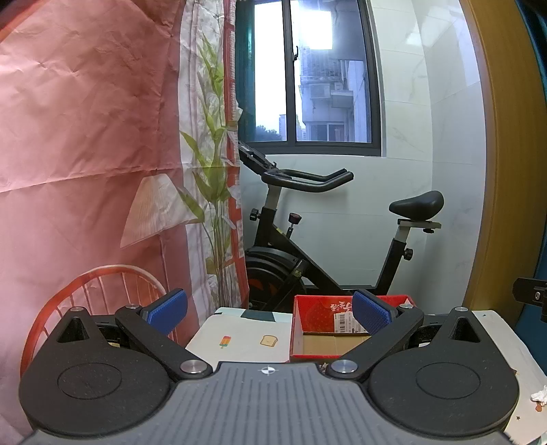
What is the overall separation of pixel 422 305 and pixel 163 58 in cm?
152.4

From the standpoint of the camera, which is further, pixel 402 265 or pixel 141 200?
pixel 402 265

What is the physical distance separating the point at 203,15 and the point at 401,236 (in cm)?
111.0

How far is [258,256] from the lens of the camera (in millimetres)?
1138

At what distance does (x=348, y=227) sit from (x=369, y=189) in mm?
227

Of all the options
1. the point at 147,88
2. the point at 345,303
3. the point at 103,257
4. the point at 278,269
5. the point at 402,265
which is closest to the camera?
the point at 103,257

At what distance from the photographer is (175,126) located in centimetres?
52.8

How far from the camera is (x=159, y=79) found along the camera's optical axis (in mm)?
438

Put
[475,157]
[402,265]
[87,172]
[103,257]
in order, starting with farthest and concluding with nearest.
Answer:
[402,265], [475,157], [103,257], [87,172]

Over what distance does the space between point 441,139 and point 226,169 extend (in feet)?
3.335

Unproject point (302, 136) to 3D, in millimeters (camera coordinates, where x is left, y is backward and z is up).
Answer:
(-196, -1402, 548)

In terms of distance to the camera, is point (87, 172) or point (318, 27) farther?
point (318, 27)

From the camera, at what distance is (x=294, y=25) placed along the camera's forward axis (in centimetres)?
120.7

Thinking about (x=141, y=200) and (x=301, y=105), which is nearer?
(x=141, y=200)

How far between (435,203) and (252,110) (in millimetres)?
1156

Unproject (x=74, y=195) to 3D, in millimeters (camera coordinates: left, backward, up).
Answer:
(280, -286, 51)

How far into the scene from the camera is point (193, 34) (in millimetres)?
529

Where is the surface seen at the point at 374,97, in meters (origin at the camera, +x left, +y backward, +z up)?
(-0.595, -1.215, 0.751)

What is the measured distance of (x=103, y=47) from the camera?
0.273m

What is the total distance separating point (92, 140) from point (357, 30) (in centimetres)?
158.6

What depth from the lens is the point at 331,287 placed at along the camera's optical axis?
1114 millimetres

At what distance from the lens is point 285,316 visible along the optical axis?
29.86 inches

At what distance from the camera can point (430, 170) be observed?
3.703 feet
